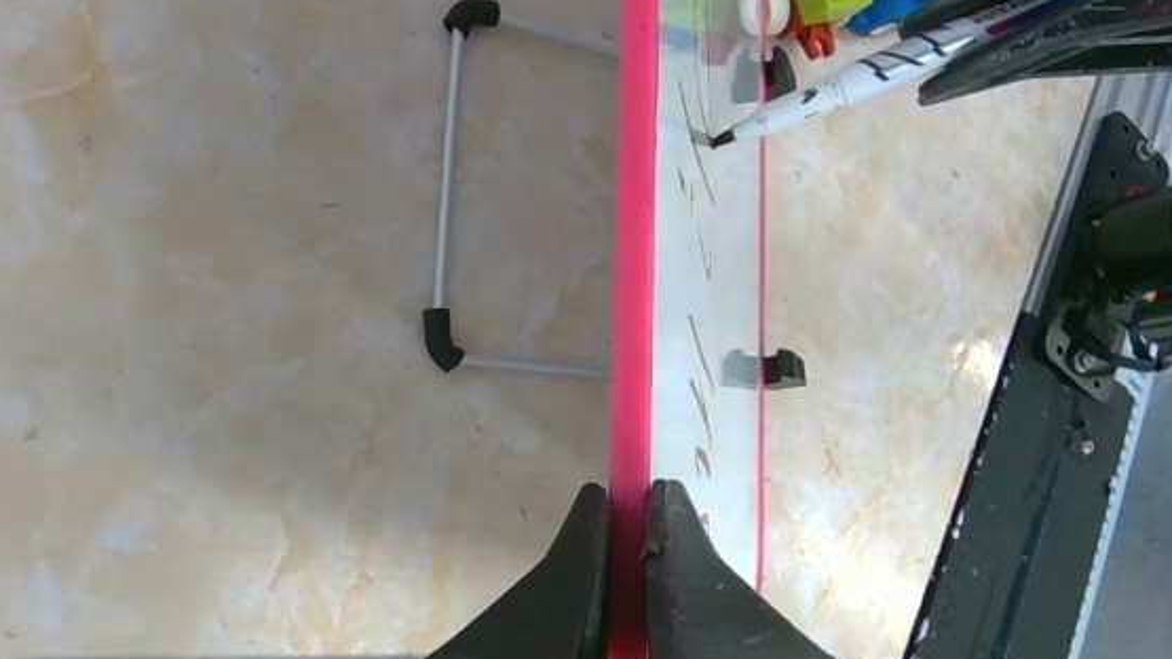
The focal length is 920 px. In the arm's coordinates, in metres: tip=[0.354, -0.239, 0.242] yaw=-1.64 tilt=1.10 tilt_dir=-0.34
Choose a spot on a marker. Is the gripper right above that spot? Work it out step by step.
Marker: at (883, 70)
Going straight down, the gripper lands at: (354, 519)
Error right in the image ≈ 0.084 m
Error up in the image ≈ 0.109 m
Image right, in the arm's axes = (cos(yaw), sin(yaw)) = (cos(-1.64), sin(-1.64)) = (-0.069, -0.998)
Image up, in the arm's axes = (-sin(yaw), cos(yaw)) = (0.998, -0.069)
Move = error right × image right + error up × image up = 0.084 × (-0.069, -0.998) + 0.109 × (0.998, -0.069) = (0.103, -0.091) m
New position = tip + move = (0.354, -0.239) + (0.103, -0.091) = (0.457, -0.330) m
Distance to move = √(0.103² + (-0.091)²) = 0.137 m
Lined up (within 0.02 m)? 0.137 ≥ 0.02, so no
